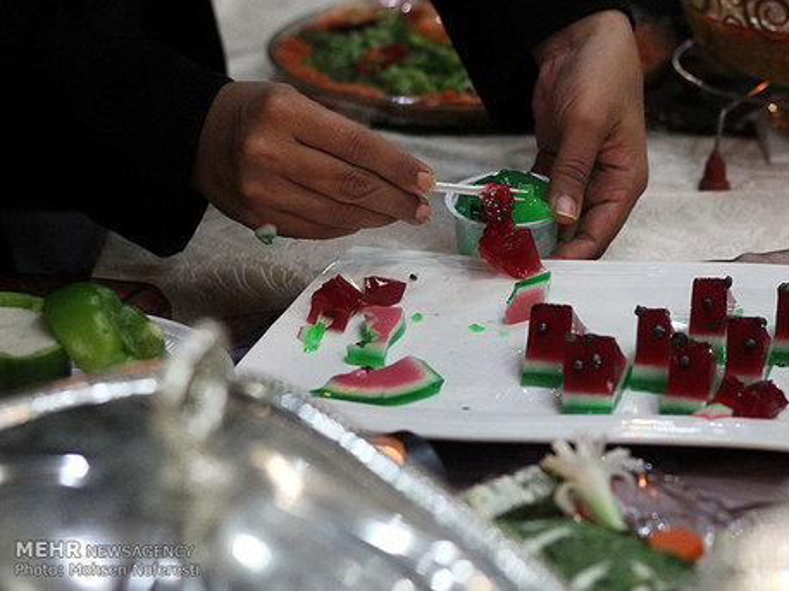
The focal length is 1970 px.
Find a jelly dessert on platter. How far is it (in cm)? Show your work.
Location: (385, 383)
Opposite edges: (312, 391), (441, 378)
Size in the image = sqrt((441 - 312)^2 + (391 - 378)^2) = 130 px
Physical size: about 6.7 cm
Depth = focal length * physical size / size in the image = 1970 * 6.7 / 130 = 101.5 cm
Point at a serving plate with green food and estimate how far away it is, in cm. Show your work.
Location: (379, 62)
Opposite edges: (276, 33), (479, 99)
Size in the image = sqrt((479 - 276)^2 + (99 - 33)^2) = 213 px
Physical size: about 17.0 cm
Depth = focal length * physical size / size in the image = 1970 * 17.0 / 213 = 157.2 cm
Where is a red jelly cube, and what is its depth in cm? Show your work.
Location: (652, 348)
Opposite edges: (648, 390), (655, 309)
Size in the image = sqrt((655 - 648)^2 + (390 - 309)^2) = 81 px
Physical size: about 4.2 cm
Depth = focal length * physical size / size in the image = 1970 * 4.2 / 81 = 102.1 cm
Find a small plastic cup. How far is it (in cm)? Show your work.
Location: (478, 228)
Opposite edges: (445, 205), (555, 236)
Size in the image = sqrt((555 - 445)^2 + (236 - 205)^2) = 114 px
Physical size: about 6.9 cm
Depth = focal length * physical size / size in the image = 1970 * 6.9 / 114 = 119.2 cm
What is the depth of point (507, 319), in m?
1.09
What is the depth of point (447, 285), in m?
1.14
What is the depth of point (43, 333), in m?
1.00
